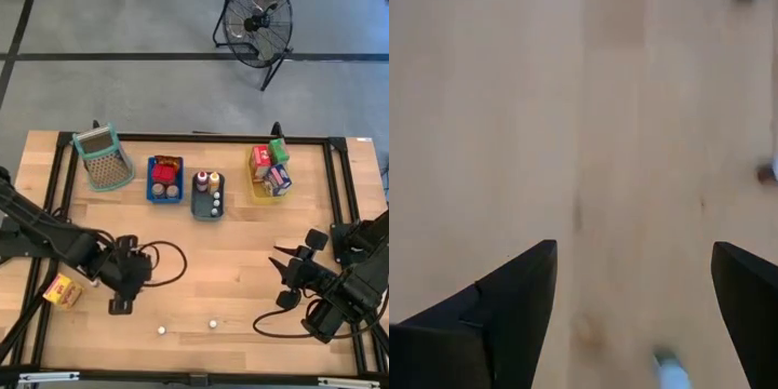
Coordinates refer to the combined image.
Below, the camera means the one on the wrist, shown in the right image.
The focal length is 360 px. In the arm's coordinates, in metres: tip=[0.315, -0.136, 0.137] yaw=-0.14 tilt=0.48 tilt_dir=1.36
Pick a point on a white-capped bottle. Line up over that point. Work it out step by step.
White-capped bottle: at (668, 372)
Where the gripper would land: (609, 247)
Gap right in the image ≈ 0.035 m
Gap up in the image ≈ -0.077 m
Image right, in the arm's axes = (cos(yaw), sin(yaw)) = (cos(-0.14), sin(-0.14)) = (0.990, -0.140)
Image up, in the arm's axes = (-sin(yaw), cos(yaw)) = (0.140, 0.990)
Move = gap right × image right + gap up × image up = 0.035 × (0.990, -0.140) + (-0.077) × (0.140, 0.990) = (0.024, -0.081) m
Target = tip + move = (0.315, -0.136) + (0.024, -0.081) = (0.339, -0.217) m
Length of the move = √(0.024² + (-0.081)²) = 0.084 m
Lined up already (within 0.02 m)? 0.084 ≥ 0.02, so no
